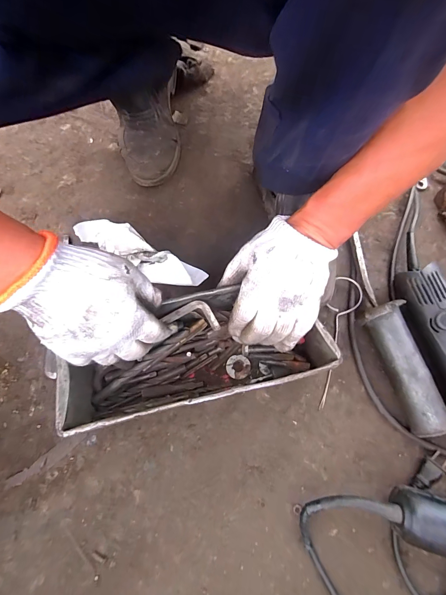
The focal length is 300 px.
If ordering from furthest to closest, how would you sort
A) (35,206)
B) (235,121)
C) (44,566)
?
(235,121), (35,206), (44,566)

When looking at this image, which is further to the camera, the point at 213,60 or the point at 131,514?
the point at 213,60

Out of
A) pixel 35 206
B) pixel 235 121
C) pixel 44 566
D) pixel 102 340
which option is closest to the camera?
pixel 102 340

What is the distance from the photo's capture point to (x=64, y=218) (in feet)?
1.622

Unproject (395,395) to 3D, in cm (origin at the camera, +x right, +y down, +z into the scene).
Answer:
(23.1, 13.1, 39.8)

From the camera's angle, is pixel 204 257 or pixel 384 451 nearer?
pixel 384 451

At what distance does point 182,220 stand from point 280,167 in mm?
210

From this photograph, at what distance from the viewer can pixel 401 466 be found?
0.379 m

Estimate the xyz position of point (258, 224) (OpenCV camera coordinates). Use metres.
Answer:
(0.060, -0.123, 0.499)

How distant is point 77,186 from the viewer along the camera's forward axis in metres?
0.516

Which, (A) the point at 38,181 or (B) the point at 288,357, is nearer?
(B) the point at 288,357

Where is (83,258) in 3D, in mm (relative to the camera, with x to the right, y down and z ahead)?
(-116, -32, 248)

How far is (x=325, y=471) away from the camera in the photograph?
1.237 feet

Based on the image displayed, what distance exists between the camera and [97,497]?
14.49 inches

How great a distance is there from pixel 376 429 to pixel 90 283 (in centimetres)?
39.6

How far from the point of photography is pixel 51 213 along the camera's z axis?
1.625 feet

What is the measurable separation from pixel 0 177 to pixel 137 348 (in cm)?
45.3

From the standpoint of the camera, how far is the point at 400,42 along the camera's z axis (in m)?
0.175

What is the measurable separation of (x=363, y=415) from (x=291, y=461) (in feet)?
0.380

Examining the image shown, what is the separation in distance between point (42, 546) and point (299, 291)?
420mm

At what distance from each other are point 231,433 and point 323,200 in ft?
1.012

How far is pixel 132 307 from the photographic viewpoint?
269mm

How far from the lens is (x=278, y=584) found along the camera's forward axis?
338 mm
